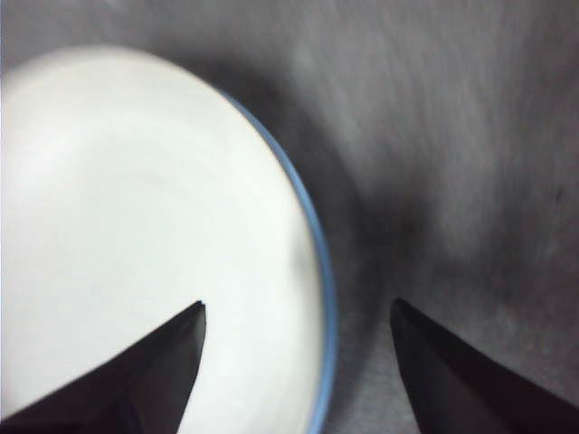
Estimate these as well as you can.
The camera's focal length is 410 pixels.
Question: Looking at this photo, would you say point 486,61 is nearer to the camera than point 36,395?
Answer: Yep.

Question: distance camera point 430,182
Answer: 0.149 m.

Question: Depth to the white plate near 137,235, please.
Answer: 0.191 m.

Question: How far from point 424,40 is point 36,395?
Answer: 0.240 m.

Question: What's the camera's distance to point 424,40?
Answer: 0.156 m.

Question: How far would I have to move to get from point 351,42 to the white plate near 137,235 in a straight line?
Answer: 0.128 m.

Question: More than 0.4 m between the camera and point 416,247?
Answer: Nope.

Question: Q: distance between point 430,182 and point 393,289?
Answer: 0.042 m.

